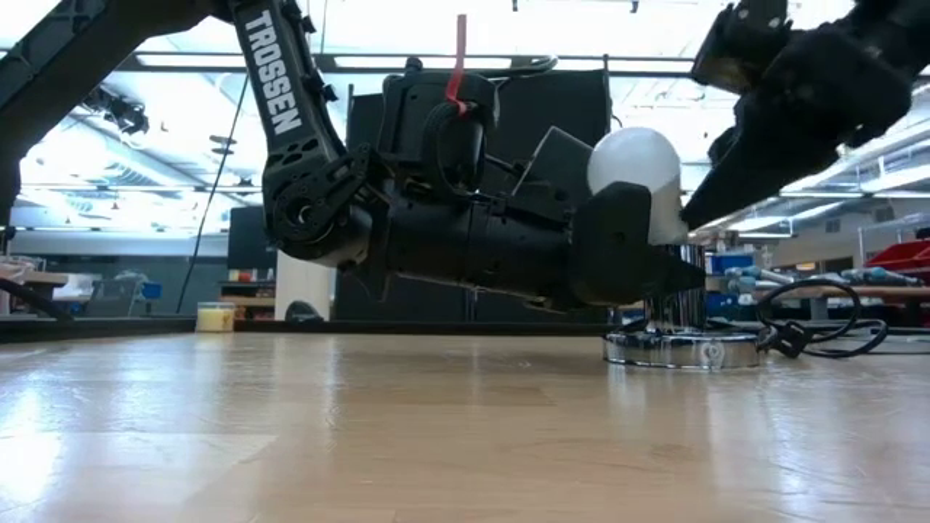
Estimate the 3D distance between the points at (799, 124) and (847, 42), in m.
0.045
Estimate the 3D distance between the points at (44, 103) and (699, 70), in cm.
49.4
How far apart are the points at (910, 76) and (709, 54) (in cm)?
10.7
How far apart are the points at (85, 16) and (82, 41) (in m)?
0.018
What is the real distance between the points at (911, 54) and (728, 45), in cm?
9.6
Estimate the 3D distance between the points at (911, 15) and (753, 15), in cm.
8.5
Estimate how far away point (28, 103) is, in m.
0.359
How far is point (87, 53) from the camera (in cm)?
36.1
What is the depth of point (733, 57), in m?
0.301
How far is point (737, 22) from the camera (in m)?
0.285
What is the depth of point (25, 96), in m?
0.354
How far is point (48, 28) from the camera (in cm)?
35.0
